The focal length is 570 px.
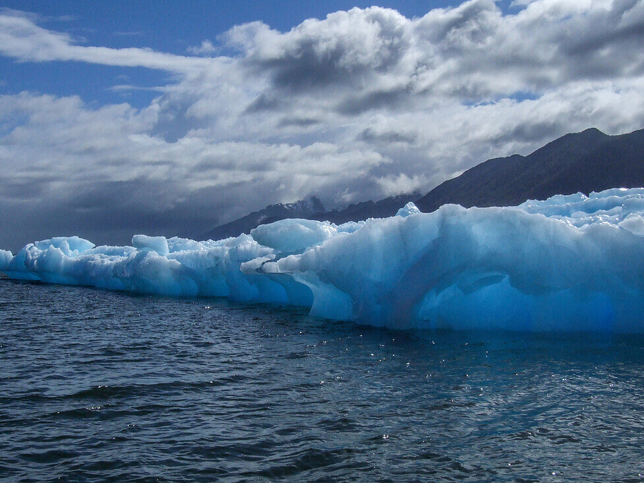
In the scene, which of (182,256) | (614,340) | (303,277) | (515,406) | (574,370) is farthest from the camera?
(182,256)

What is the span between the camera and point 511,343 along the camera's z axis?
12.2 meters

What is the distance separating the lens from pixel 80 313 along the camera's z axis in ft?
68.8

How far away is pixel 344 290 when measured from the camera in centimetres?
1596

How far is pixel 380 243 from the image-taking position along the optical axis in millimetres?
15201

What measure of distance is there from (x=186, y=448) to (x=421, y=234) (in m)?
9.29

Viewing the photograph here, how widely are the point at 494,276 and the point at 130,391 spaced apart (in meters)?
8.87

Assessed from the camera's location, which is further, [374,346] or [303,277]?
[303,277]

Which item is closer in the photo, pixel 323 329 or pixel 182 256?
pixel 323 329

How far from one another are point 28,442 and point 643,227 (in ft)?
40.6

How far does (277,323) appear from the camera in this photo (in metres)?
17.2

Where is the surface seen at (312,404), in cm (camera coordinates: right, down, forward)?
(-13, 232, 810)

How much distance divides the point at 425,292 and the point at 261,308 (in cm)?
927

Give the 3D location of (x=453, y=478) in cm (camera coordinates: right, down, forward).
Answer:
(127, 228, 550)

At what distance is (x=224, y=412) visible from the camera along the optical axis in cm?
778

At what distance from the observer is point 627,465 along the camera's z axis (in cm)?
569

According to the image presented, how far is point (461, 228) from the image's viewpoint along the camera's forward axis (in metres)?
13.7

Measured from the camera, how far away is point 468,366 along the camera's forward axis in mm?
10184

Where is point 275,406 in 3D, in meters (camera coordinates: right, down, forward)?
(-0.67, 2.34, 8.06)

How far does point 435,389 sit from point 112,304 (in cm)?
1920

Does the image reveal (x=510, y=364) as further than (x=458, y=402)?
Yes

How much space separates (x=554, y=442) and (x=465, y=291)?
805 cm

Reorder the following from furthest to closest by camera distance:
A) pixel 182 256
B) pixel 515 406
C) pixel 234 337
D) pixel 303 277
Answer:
pixel 182 256
pixel 303 277
pixel 234 337
pixel 515 406
